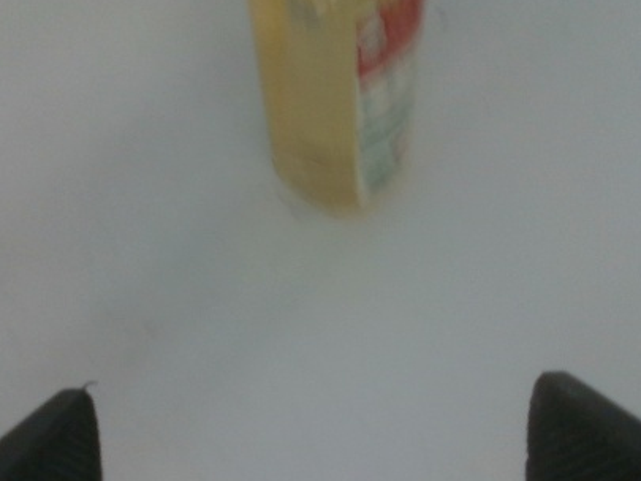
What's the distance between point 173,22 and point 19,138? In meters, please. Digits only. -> 0.121
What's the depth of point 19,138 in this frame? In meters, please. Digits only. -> 0.409
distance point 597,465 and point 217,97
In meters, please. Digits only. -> 0.353
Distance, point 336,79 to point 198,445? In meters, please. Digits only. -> 0.162
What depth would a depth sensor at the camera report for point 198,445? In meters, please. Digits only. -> 0.303
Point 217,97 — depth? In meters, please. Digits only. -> 0.415
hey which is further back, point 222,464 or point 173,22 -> point 173,22
